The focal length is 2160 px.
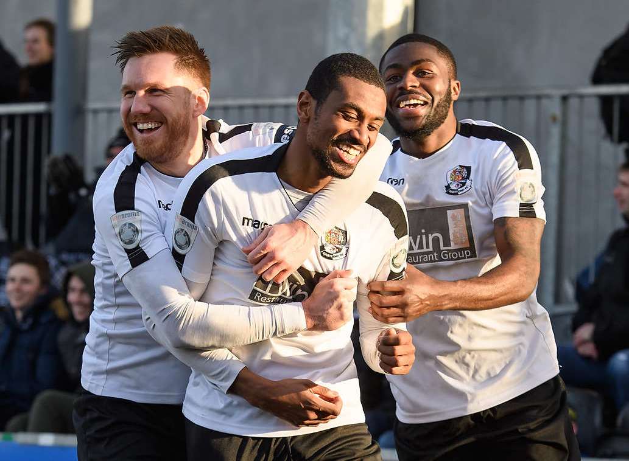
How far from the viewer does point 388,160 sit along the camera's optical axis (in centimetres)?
941

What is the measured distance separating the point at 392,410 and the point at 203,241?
722 cm

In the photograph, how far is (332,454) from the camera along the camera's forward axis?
7.03 metres

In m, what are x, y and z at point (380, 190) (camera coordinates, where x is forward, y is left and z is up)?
(7.51, -0.23, 0.14)

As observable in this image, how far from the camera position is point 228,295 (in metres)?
7.02

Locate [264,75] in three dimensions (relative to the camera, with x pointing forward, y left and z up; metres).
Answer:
(22.08, 0.51, 1.59)

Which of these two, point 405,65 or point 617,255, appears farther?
point 617,255

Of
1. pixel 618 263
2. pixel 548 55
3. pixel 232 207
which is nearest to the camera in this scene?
pixel 232 207

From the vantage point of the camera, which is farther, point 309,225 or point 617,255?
point 617,255

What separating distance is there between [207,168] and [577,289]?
8.05 m

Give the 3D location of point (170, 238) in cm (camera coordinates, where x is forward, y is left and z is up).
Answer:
(711, 48, -3)

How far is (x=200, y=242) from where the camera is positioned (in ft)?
22.8

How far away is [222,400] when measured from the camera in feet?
23.0

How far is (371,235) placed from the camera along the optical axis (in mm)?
7332

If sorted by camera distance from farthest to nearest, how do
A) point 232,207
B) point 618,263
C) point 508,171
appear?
point 618,263 → point 508,171 → point 232,207

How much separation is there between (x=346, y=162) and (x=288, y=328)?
62 cm

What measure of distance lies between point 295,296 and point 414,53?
7.45 feet

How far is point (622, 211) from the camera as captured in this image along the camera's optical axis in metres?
14.5

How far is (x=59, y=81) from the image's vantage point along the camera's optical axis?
62.7 feet

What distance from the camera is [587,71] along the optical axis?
18.8 metres

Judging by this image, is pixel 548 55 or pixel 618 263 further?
pixel 548 55

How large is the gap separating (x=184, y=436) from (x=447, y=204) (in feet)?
5.68

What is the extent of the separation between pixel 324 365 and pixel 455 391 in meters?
1.89
